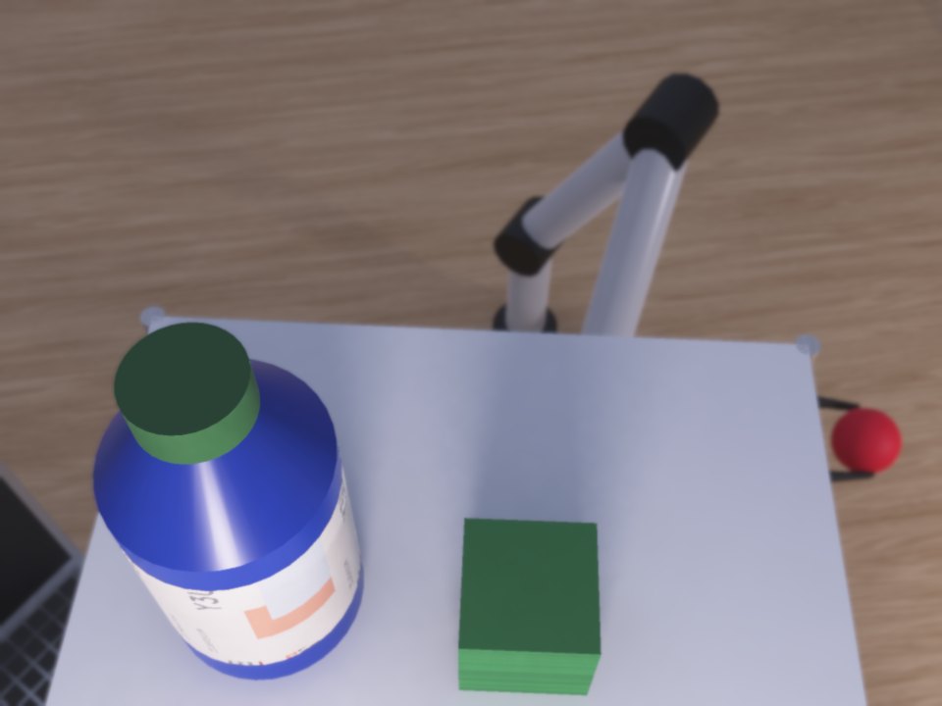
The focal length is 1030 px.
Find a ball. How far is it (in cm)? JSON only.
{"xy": [865, 440], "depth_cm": 89.0}
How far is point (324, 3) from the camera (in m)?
1.445
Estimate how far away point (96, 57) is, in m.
1.379
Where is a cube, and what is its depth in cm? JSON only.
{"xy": [529, 607], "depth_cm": 28.7}
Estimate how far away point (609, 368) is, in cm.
37.9
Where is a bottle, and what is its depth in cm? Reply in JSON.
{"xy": [231, 502], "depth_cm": 23.9}
